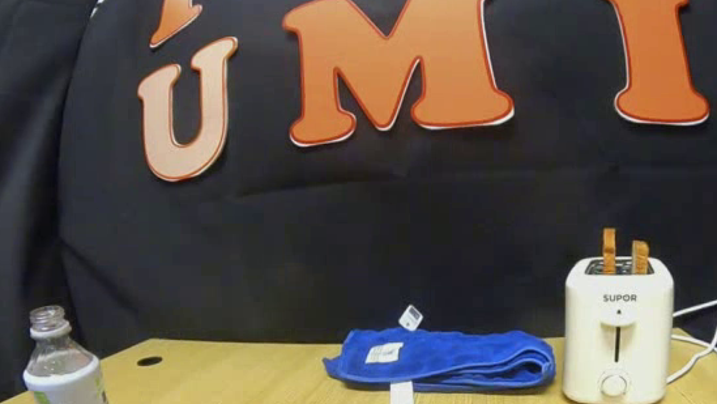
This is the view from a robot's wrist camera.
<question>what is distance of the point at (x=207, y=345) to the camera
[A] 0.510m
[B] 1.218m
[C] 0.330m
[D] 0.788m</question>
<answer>[D] 0.788m</answer>
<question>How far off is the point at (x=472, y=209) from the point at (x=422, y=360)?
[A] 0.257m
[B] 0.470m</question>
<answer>[A] 0.257m</answer>
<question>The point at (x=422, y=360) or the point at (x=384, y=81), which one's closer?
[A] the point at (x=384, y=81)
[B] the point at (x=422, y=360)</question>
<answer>[B] the point at (x=422, y=360)</answer>
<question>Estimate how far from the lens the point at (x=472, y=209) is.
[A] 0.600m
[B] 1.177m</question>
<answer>[A] 0.600m</answer>
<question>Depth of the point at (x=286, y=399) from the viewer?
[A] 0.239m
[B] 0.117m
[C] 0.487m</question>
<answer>[C] 0.487m</answer>
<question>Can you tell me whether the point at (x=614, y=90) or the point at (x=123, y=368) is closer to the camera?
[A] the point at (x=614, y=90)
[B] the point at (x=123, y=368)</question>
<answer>[A] the point at (x=614, y=90)</answer>
